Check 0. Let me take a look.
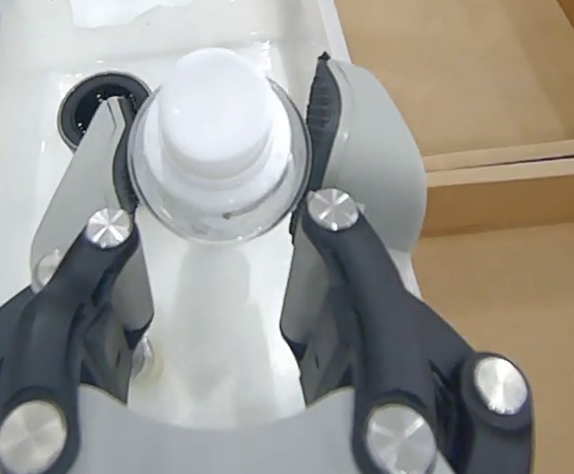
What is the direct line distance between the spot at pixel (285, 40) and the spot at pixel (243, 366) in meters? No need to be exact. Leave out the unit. 0.20
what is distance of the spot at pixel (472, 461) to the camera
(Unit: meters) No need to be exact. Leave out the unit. 0.07
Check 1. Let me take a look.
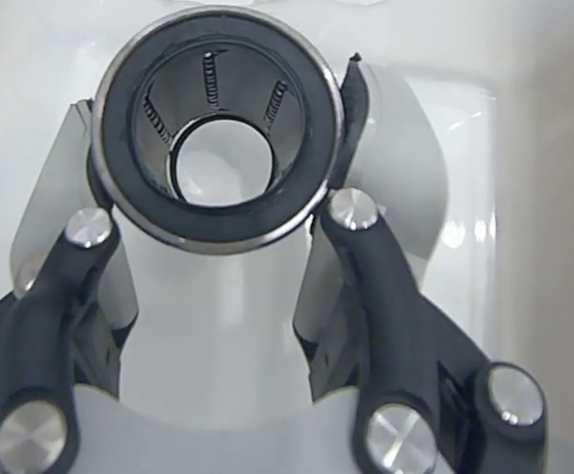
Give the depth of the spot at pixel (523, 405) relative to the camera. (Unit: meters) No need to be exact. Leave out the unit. 0.08
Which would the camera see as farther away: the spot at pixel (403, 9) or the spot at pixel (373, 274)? spot at pixel (403, 9)
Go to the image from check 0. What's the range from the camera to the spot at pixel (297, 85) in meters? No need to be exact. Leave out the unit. 0.31
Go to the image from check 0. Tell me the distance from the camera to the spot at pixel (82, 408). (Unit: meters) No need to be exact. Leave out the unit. 0.07
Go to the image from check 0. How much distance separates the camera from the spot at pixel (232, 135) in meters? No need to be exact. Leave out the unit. 0.09
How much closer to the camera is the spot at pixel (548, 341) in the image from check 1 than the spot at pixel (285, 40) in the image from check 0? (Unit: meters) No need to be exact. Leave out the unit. 0.14
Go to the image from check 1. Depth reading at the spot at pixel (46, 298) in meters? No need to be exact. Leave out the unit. 0.08
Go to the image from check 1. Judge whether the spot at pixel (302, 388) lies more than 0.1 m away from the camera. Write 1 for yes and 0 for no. 1
